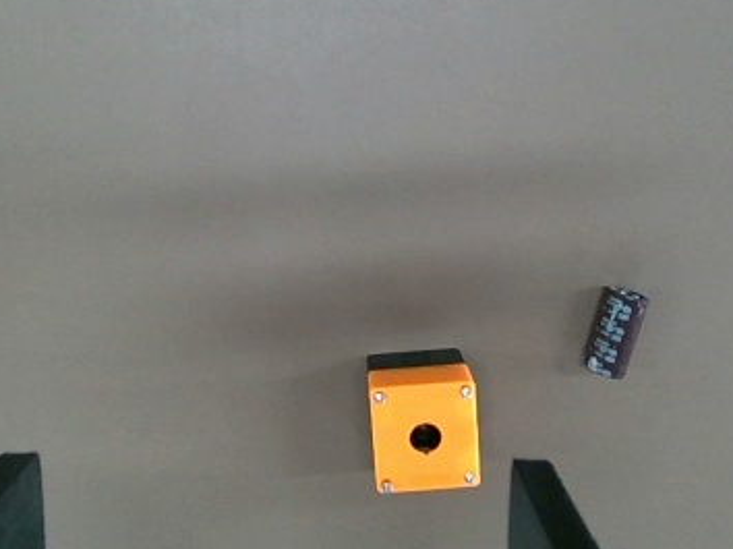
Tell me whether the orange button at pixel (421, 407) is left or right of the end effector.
Right

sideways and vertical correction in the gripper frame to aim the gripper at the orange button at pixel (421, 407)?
7.2 cm to the right, 13.3 cm down

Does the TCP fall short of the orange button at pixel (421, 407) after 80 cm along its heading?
No

